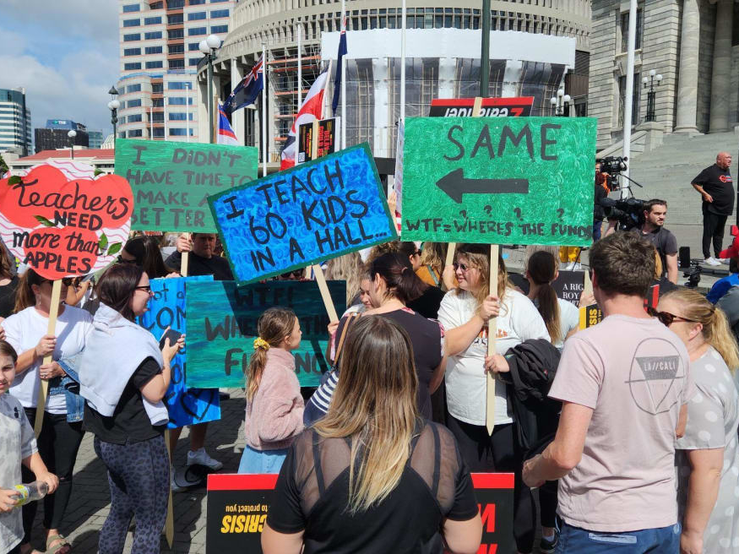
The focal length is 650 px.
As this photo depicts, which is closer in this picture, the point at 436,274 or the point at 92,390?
the point at 92,390

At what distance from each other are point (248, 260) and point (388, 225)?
832mm

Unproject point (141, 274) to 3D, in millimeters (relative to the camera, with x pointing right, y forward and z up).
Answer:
(-1225, 3457, 11)

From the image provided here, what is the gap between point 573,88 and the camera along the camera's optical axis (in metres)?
69.2

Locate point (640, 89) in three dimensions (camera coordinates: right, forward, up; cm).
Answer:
(1569, 3849, 1084)

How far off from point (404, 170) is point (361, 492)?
2.26m

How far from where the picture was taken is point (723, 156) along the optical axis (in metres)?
10.7

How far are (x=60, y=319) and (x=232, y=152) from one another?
1.93 metres

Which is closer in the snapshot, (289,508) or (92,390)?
(289,508)

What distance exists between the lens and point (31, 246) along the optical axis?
12.8ft

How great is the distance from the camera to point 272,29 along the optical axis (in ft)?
221

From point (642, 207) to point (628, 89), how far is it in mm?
9602

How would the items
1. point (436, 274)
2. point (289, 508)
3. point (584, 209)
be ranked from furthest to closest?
1. point (436, 274)
2. point (584, 209)
3. point (289, 508)

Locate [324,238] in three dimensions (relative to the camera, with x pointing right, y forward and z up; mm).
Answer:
(-256, 3707, 219)

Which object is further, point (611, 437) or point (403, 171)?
point (403, 171)

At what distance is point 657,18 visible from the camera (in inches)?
1471

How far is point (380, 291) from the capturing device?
3419mm

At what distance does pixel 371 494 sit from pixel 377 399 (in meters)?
0.27

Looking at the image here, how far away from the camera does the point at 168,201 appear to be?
16.4 ft

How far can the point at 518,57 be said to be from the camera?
49.1 meters

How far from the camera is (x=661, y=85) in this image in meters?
37.2

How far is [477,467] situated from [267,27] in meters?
70.3

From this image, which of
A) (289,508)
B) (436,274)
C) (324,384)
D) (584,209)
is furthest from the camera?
(436,274)
